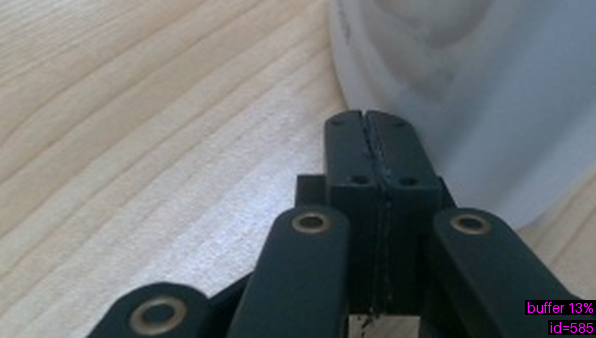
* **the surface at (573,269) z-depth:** 11.4 cm.
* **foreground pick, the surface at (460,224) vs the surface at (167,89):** The surface at (460,224).
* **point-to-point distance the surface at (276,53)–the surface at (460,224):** 8.3 cm.
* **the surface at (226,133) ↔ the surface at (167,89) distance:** 2.1 cm.
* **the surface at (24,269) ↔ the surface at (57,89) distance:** 4.8 cm.
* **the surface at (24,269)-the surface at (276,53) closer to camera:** The surface at (24,269).
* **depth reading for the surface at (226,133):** 12.7 cm.
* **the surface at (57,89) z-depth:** 13.1 cm.
